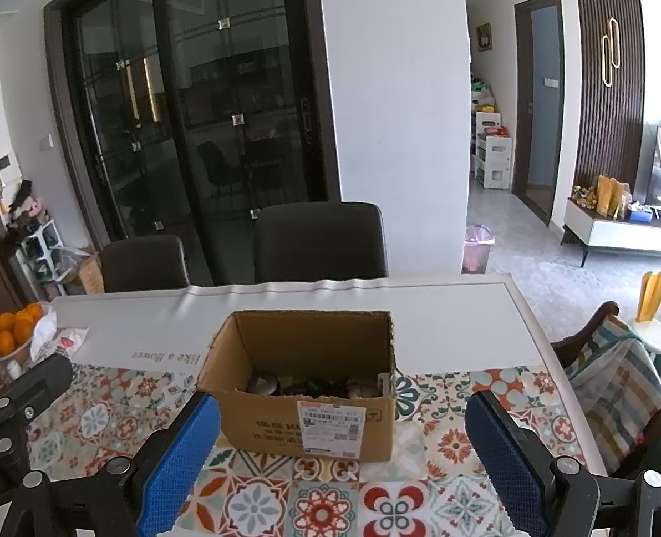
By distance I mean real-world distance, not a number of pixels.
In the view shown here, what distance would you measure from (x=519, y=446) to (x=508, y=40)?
13.165 ft

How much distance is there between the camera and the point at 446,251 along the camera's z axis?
1.671 meters

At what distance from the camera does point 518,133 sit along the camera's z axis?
9.834 ft

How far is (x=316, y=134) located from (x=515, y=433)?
1566 mm

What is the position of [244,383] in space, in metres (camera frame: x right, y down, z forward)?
(-0.137, 0.178, 0.507)

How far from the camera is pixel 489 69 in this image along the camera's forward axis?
3.259m

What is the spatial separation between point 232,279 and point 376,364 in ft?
5.361

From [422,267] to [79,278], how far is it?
80.12 inches

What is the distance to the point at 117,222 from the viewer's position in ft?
6.129

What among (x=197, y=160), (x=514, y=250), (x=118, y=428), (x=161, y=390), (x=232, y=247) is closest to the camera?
(x=118, y=428)

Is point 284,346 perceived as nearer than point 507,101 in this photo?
Yes

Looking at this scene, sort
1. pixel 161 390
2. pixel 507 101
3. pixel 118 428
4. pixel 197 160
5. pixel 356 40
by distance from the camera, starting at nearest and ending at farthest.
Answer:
pixel 118 428 < pixel 161 390 < pixel 356 40 < pixel 197 160 < pixel 507 101

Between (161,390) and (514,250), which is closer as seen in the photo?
(161,390)

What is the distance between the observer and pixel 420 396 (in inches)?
19.56

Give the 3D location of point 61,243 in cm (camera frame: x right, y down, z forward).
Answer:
(-179.7, -21.8, 177.0)

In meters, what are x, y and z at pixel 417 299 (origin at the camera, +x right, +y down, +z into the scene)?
(0.187, 0.064, 0.715)

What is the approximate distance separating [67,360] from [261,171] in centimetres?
163.0

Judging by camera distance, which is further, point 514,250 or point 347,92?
point 514,250

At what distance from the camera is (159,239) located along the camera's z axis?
90.7 centimetres

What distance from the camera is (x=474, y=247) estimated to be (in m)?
1.923

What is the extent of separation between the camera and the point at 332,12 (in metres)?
1.134

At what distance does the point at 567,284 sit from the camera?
1.853m

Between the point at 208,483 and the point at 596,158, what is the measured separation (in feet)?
9.565
